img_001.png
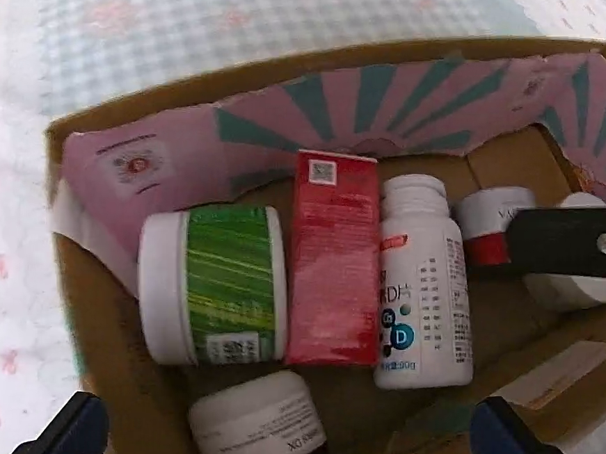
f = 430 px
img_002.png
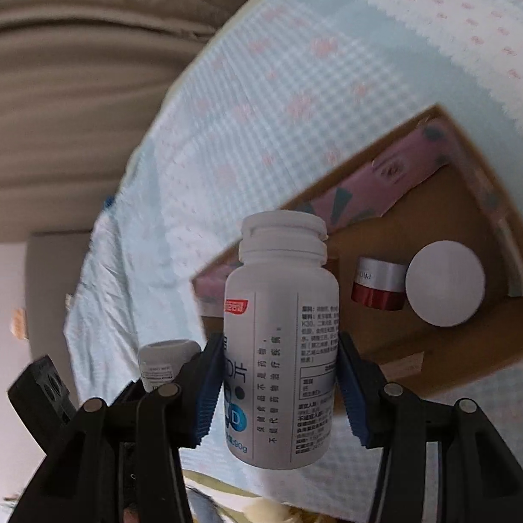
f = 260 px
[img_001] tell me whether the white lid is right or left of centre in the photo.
left
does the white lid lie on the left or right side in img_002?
right
